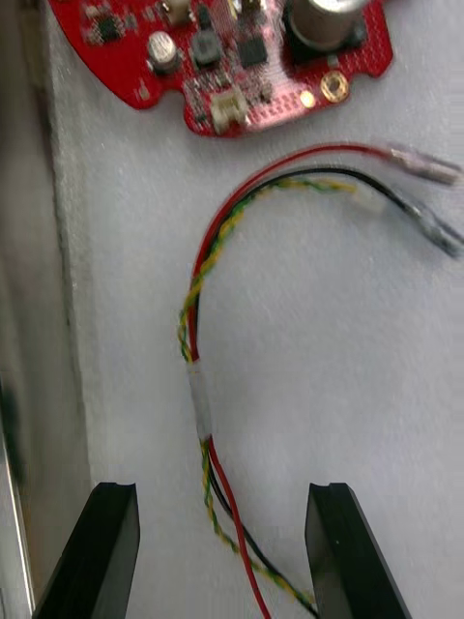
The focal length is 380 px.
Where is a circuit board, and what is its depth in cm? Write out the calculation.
Position in the image: (255, 59)
Opposite edges: (89, 68), (387, 68)
Size in pixels = 387 − 89 = 298 px
Actual size ≈ 7.2 cm
Distance from the camera = focal length × actual size ÷ size in pixels = 380 × 7.2 ÷ 298 = 9.2 cm
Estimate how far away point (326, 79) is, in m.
0.09
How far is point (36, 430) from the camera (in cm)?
11.2
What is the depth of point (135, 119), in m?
0.10
